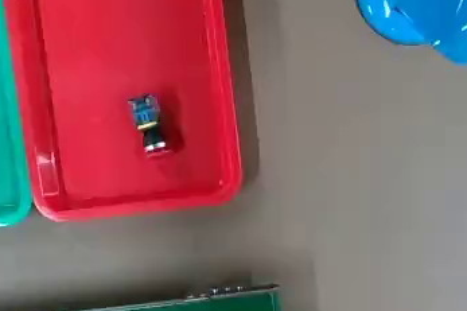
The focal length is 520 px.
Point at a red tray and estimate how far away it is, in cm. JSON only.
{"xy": [115, 16], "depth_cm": 65.2}
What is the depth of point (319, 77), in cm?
65.3
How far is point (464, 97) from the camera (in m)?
0.649
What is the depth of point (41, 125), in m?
0.652
